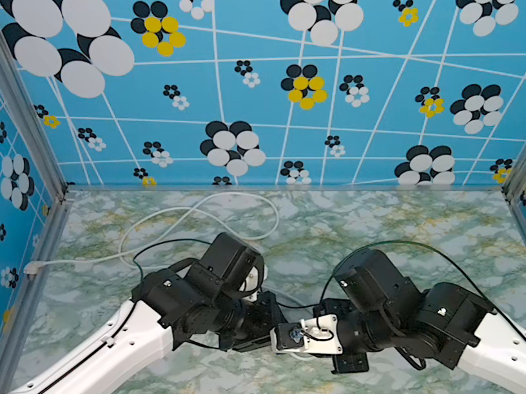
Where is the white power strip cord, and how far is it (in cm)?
(31, 268), 107.9 cm
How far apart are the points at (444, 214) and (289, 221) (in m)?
0.384
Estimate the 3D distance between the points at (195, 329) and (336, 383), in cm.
45.6
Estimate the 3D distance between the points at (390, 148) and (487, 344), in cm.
78.3
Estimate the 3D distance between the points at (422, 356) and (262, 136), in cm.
76.4
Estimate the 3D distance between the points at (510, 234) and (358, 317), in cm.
70.8
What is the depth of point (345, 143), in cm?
117.6
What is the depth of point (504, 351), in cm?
47.2
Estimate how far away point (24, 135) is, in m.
1.093
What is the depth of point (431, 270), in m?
1.074
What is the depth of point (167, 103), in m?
1.080
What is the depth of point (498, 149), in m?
1.173
